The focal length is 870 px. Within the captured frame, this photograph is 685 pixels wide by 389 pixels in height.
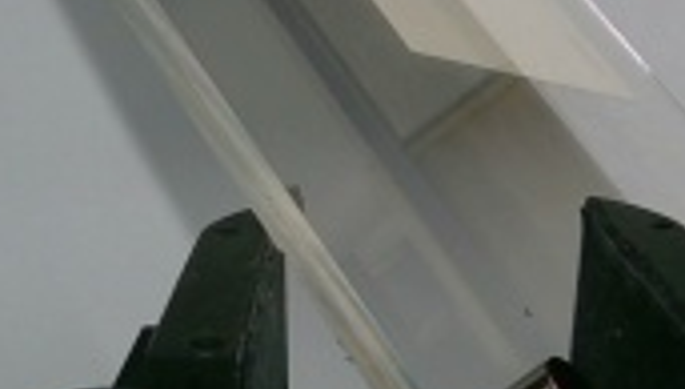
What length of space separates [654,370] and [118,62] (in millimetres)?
177

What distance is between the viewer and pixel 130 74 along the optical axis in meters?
0.23

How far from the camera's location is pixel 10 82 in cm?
21.4

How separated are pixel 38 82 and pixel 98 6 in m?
0.03

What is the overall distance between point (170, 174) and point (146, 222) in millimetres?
15

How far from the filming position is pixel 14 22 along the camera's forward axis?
0.736ft

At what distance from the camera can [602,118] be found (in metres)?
0.28

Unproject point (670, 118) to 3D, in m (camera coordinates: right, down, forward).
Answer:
(0.113, -0.026, 0.297)

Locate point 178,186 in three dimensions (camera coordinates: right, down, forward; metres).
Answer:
(-0.040, -0.002, 0.212)

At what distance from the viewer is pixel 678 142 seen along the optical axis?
0.29 meters

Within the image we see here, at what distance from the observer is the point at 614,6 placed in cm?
32.4

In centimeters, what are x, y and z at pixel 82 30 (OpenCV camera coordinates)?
(-6.8, -4.3, 23.0)

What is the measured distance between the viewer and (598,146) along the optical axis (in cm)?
27.5

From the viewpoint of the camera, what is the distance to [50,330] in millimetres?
184

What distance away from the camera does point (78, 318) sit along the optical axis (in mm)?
187
